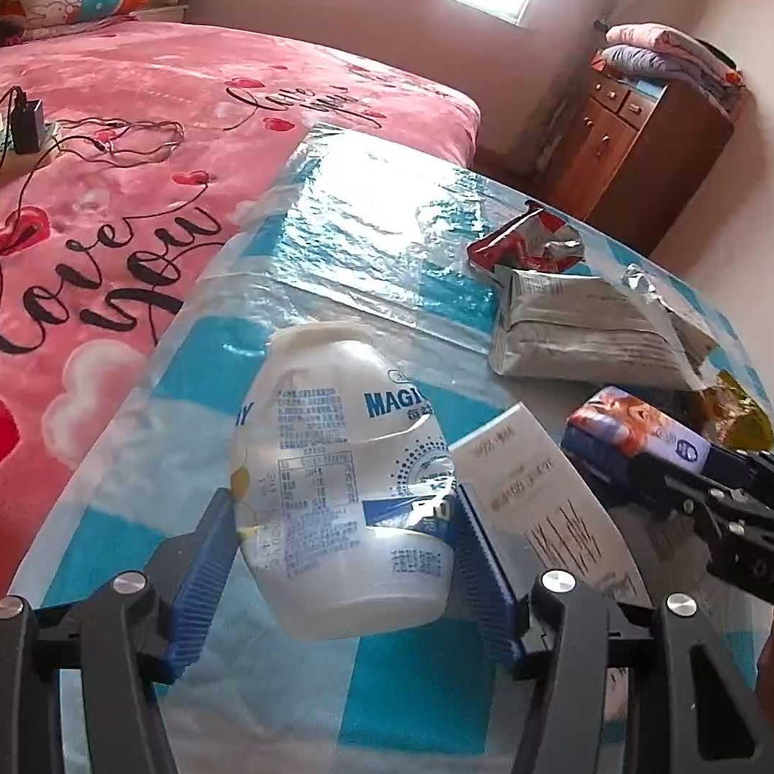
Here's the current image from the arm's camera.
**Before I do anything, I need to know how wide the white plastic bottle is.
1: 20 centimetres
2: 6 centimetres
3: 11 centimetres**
2

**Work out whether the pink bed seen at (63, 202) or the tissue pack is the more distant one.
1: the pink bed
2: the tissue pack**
1

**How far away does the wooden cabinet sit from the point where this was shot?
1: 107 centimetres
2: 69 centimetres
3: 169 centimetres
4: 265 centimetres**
1

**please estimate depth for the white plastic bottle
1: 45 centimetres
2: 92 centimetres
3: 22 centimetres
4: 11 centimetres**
4

